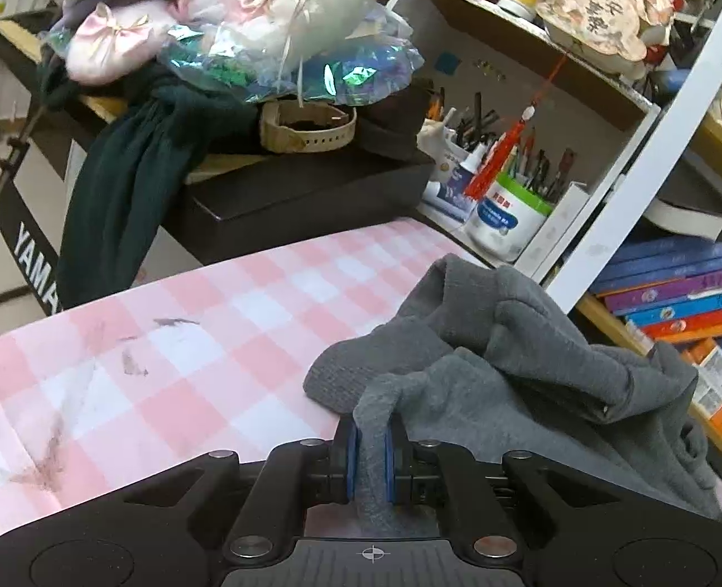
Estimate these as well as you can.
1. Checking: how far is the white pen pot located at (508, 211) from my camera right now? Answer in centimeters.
Roughly 49.0 cm from the viewpoint.
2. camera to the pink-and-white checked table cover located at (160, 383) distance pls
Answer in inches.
Somewhere near 5.3 in.
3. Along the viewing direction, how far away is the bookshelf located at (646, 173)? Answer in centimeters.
35.7 cm.
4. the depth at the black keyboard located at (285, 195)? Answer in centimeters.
It's roughly 28.2 cm from the lens.
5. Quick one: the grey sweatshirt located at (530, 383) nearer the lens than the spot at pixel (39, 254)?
Yes
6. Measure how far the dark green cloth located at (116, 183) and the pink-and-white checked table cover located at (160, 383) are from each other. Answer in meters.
approx 0.176 m
